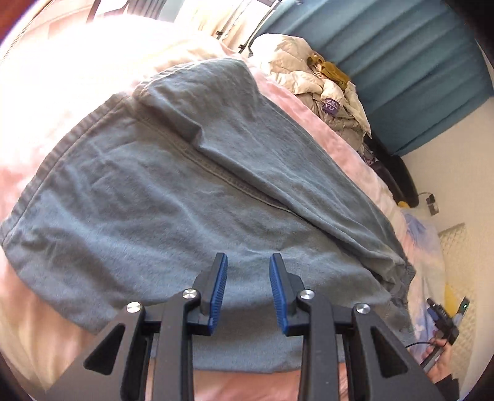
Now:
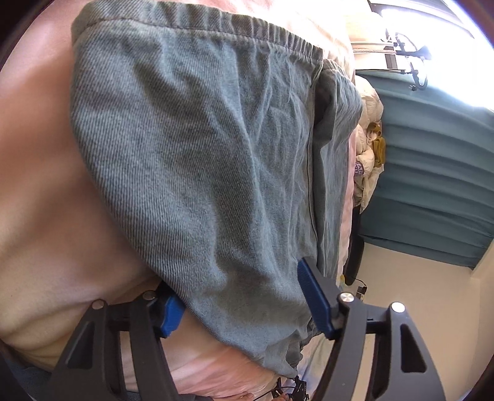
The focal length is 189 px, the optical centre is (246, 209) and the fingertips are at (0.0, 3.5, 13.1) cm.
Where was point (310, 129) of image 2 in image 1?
[170, 144]
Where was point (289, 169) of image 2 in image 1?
[149, 200]
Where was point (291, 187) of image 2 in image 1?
[175, 206]
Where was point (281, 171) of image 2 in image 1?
[140, 209]
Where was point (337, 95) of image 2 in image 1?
[162, 100]
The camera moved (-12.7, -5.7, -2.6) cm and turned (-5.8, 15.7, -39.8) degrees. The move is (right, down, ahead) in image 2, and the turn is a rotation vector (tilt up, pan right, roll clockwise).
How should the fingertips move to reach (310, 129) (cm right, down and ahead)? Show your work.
Same point in image 1: (170, 144)
Lens distortion: too large to triangulate
Depth ~ 18.0 cm
Right of the camera ~ 6.8 cm
Down from the camera ~ -8.5 cm
From the fingertips = (right, down, depth) - fingertips = (6.8, -8.5, 18.0) - (0.0, 3.5, 13.1) = (6.8, -12.0, 4.9) cm
Is that point where the fingertips would close? no
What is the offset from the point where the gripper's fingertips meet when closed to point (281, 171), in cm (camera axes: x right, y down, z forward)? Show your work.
Same point in image 1: (140, 209)
Lens distortion: too large to triangulate
Depth ~ 13.7 cm
Right of the camera = (x - centre x) * depth / focal length = (281 - 246) * 13.7 / 189 = 2.5 cm
Down from the camera = (y - centre y) * depth / focal length = (171 - 209) * 13.7 / 189 = -2.8 cm
From the fingertips = (right, down, depth) - fingertips = (2.5, -2.8, 13.7) - (0.0, 3.5, 13.1) = (2.5, -6.3, 0.6) cm
Is that point where the fingertips would close? no
